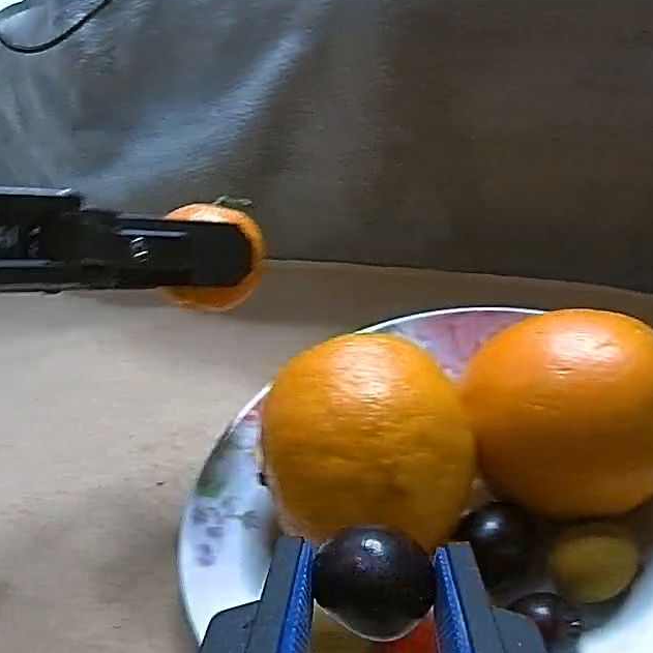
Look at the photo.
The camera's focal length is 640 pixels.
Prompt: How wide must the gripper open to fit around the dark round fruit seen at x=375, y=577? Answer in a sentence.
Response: It's about 2.3cm across.

